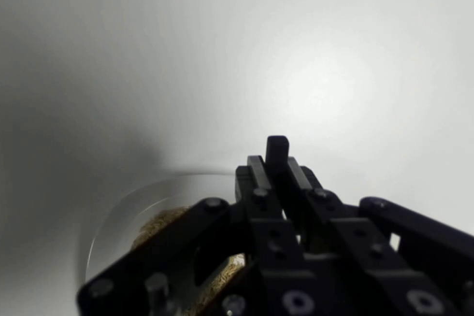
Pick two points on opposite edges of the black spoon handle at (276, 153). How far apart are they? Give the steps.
Real size ≈ 2.0 cm
Edge pixels: (274, 176), (278, 135)
Size in the image = √((278 - 274)² + (176 - 135)²) = 41 px
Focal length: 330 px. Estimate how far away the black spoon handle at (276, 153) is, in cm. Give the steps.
Distance from the camera = focal length × real size / size in the image = 330 × 2.0 / 41 = 16.1 cm
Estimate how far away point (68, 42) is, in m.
0.284
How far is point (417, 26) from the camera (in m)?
0.303
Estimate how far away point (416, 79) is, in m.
0.308
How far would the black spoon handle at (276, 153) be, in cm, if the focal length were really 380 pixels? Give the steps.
Distance from the camera = focal length × real size / size in the image = 380 × 2.0 / 41 = 18.5 cm
